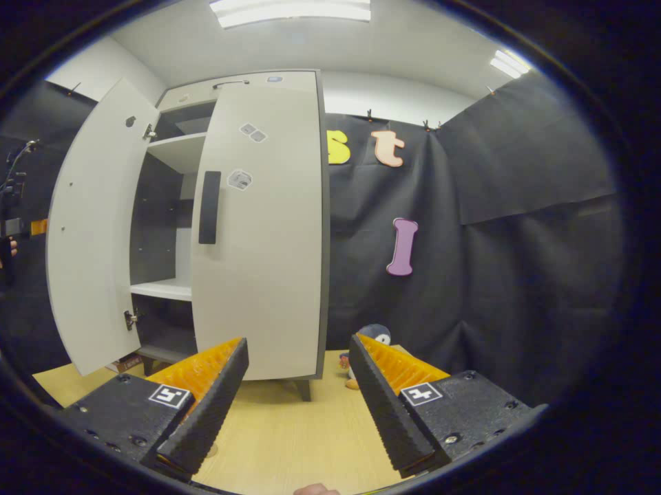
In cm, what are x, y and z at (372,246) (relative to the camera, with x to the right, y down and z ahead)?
(18.9, -0.6, 98.2)

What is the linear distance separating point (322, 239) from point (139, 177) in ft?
1.773

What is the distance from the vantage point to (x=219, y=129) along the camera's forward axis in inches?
14.89

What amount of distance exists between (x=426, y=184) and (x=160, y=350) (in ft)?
4.363

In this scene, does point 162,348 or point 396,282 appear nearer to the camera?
point 162,348

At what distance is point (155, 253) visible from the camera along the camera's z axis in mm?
533

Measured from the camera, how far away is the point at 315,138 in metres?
0.444

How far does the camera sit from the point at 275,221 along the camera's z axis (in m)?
0.413

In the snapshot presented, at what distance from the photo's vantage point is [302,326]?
428 millimetres

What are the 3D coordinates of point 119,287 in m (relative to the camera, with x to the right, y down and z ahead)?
(-0.512, 0.112, 0.345)

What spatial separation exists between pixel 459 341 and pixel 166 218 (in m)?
1.510

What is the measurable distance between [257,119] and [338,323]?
0.957 metres

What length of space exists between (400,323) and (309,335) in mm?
715

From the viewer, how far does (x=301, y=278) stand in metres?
0.429

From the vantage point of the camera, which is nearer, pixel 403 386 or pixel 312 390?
pixel 403 386

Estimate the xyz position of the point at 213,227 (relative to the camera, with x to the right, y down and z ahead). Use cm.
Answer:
(-21.3, -4.3, 36.0)

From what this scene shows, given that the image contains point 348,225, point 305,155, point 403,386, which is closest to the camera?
point 403,386

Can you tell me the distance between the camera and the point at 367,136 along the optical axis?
3.295 feet

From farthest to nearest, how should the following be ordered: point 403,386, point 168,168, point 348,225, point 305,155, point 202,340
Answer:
point 348,225, point 168,168, point 305,155, point 202,340, point 403,386

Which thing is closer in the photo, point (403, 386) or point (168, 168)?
point (403, 386)

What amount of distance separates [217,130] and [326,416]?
821 millimetres

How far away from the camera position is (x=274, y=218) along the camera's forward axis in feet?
1.352

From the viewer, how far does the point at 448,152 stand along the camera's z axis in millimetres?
977
